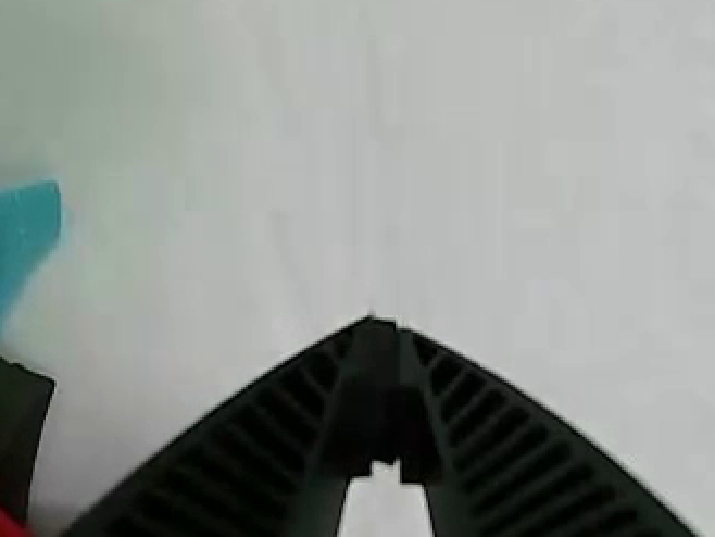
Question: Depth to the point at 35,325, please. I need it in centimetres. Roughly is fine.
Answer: 24 centimeters

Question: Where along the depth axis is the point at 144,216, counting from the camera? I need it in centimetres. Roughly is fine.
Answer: 23 centimeters

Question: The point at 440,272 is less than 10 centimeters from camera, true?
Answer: nope

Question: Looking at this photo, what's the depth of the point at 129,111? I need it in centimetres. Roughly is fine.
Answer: 22 centimeters

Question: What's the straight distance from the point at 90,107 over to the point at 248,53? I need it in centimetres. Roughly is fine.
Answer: 4 centimeters

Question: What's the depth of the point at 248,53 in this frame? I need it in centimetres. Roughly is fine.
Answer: 22 centimeters

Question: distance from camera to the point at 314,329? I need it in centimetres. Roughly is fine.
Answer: 23 centimeters

